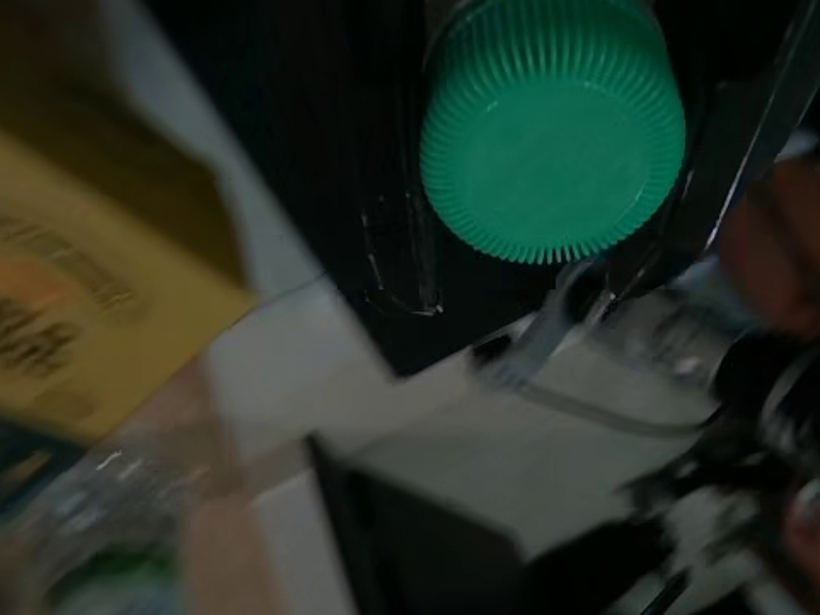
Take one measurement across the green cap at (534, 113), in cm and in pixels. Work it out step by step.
True span ~ 2.6 cm
Endpoints: (425, 113), (682, 113)
Span in pixels = 682 - 425 = 257 px
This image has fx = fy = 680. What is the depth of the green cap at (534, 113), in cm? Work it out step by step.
Distance = focal length * true span / span in pixels = 680 * 2.6 / 257 = 6.9 cm
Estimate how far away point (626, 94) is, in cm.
6.3
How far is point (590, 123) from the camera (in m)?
0.065
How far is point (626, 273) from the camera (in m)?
0.088
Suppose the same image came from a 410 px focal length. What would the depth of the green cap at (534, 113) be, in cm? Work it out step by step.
Distance = focal length * true span / span in pixels = 410 * 2.6 / 257 = 4.1 cm
